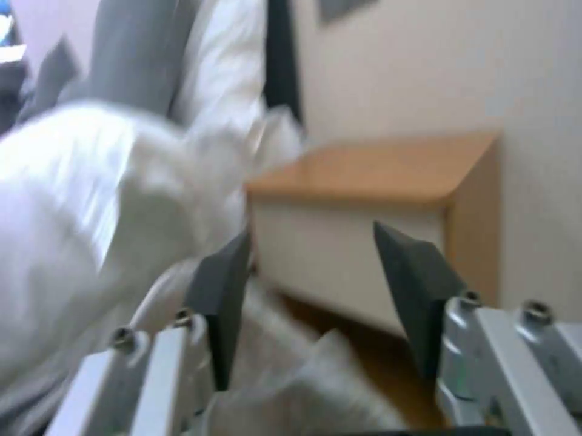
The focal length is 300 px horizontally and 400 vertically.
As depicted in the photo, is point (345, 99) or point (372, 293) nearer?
point (372, 293)

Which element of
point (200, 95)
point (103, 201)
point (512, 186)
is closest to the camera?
point (103, 201)

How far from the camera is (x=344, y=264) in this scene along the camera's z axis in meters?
0.476

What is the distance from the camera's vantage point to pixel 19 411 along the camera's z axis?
0.391 meters

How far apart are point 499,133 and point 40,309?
784mm

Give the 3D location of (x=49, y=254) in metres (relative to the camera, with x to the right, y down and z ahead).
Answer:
(-0.330, 0.036, 0.399)

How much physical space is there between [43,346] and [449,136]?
2.393 feet

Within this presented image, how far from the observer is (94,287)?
0.434 meters

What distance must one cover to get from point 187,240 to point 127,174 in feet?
0.605

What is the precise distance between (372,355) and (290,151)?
1.464ft

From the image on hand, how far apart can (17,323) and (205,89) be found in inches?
20.05

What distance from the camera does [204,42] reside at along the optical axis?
0.728m

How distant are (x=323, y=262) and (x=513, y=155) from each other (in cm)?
40.3

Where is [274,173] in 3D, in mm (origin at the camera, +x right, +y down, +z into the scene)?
(-34, -73, 618)

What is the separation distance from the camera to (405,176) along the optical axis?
434 millimetres

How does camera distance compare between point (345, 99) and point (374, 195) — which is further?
point (345, 99)

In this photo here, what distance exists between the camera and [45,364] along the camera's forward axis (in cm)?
40.5

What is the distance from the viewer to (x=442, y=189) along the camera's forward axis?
14.30 inches

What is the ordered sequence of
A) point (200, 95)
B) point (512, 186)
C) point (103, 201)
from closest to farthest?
point (103, 201)
point (512, 186)
point (200, 95)

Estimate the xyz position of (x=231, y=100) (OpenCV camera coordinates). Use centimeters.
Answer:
(-14.4, -21.8, 71.8)

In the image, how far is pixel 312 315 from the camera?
776mm

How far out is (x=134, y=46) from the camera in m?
0.635

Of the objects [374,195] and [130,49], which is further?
[130,49]
